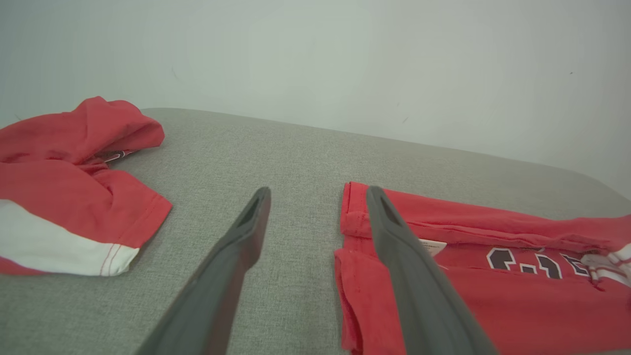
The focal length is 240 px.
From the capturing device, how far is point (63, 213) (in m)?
0.183

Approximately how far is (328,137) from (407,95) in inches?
12.44

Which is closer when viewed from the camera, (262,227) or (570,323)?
(262,227)

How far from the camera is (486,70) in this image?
0.558 metres

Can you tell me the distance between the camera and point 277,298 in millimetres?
176

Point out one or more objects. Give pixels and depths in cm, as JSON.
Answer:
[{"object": "crumpled garment", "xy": [64, 187], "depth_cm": 19.4}]

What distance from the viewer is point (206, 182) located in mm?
259

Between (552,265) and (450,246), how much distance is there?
0.105 meters

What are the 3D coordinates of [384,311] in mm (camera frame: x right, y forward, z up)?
(49, 170, -89)

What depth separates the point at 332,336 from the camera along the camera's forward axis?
0.163 meters

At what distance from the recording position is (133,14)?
492mm

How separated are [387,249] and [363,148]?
0.326 m

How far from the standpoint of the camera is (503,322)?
0.571 ft

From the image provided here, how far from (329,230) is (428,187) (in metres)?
0.168

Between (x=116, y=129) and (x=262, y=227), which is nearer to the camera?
(x=262, y=227)

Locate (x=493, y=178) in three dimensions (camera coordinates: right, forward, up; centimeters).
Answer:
(28.0, 36.9, 1.5)

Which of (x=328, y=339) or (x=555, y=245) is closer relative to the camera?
(x=328, y=339)

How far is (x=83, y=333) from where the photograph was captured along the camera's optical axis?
14.0 centimetres
